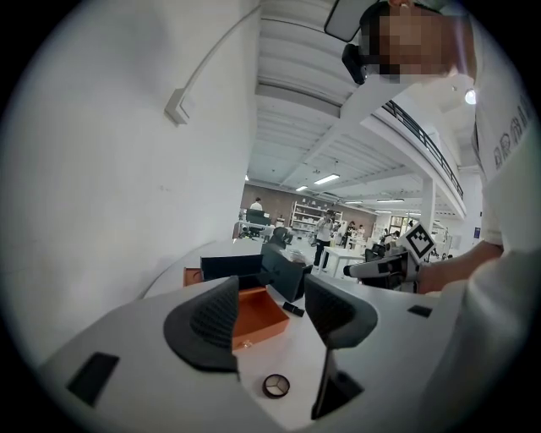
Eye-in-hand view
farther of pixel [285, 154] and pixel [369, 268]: pixel [285, 154]
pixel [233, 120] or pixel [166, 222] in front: pixel [166, 222]
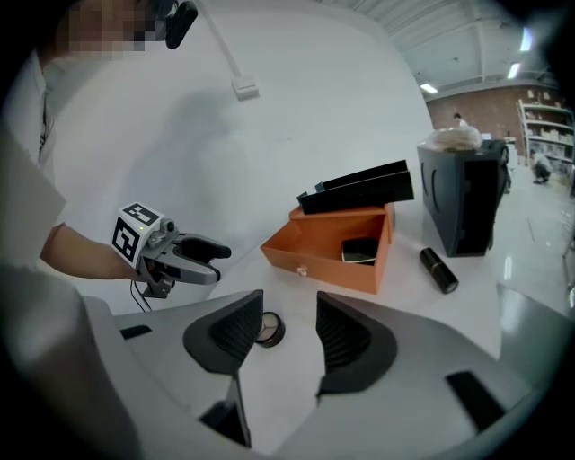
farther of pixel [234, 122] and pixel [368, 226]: pixel [234, 122]
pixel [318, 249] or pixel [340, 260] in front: pixel [340, 260]
